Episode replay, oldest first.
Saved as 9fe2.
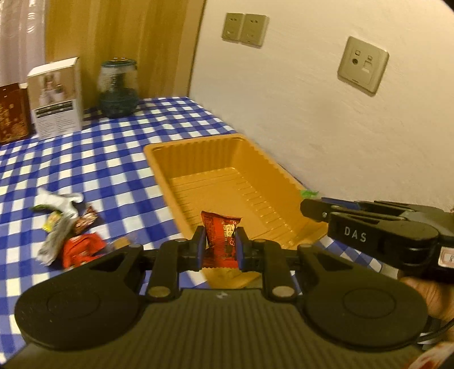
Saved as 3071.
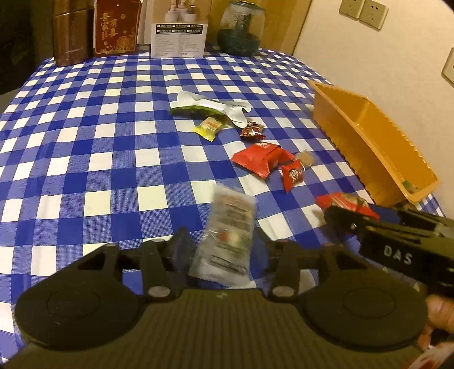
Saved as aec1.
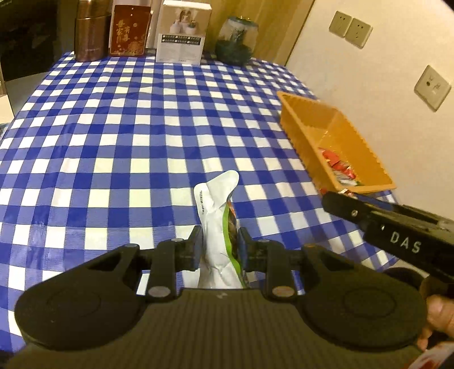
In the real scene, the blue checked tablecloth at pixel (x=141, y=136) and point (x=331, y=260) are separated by 326 millimeters, point to point.
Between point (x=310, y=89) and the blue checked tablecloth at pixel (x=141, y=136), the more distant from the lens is point (x=310, y=89).
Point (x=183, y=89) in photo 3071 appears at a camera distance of 346 millimeters.
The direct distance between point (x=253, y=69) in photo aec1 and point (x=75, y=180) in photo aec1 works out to 635 millimeters.
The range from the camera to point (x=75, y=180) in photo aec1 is 241 millimeters.
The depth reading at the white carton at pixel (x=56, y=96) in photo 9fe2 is 370 millimeters.
